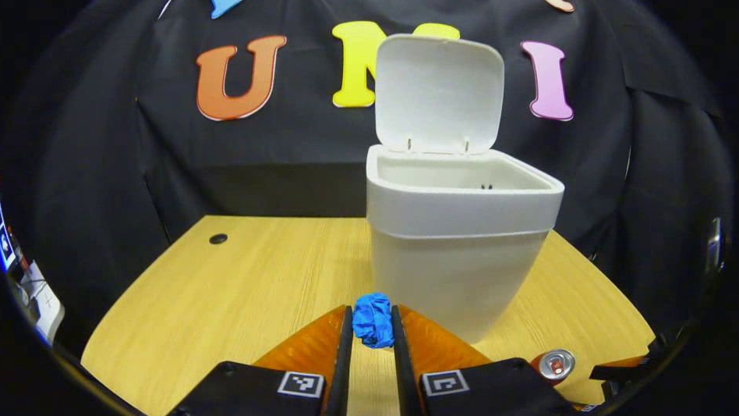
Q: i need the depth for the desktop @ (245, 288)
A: ~39.1 centimetres
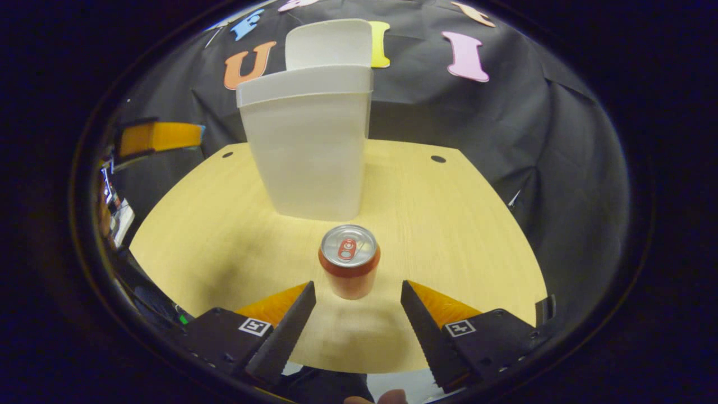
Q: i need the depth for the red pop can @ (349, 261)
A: ~15.2 centimetres
